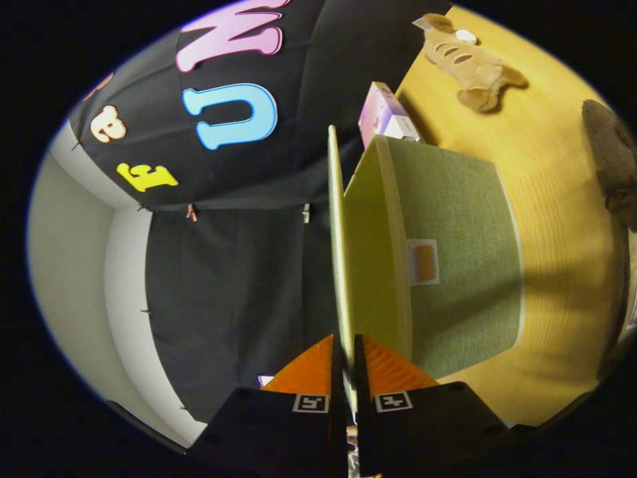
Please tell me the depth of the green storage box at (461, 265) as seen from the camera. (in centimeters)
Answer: approx. 16.0 centimeters
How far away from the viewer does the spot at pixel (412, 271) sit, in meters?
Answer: approx. 0.154 meters
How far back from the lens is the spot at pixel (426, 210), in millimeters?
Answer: approx. 167 millimeters
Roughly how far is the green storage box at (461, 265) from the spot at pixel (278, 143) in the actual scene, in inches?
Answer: approx. 31.1 inches
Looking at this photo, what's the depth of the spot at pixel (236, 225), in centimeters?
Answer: approx. 114.7 centimeters
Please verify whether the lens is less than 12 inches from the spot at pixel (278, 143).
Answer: no
